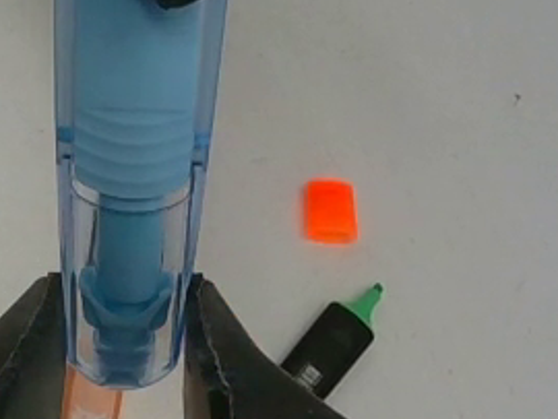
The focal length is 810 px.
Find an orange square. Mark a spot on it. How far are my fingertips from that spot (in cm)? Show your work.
Where the fingertips would meet: at (125, 300), depth: about 14.9 cm
Orange square: at (331, 203), depth: about 42.5 cm
Ahead = object depth - fingertip depth = 42.5 - 14.9 = 27.6 cm
Right of the fingertips: about 9.6 cm
Down from the fingertips: about -2.0 cm
Distance = sqrt(ahead^2 + right^2 + down^2) = sqrt(27.6^2 + 9.6^2 + (-2.0)^2) = 29.3 cm
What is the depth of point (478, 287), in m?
0.433
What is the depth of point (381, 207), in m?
0.443
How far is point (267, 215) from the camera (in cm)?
42.7
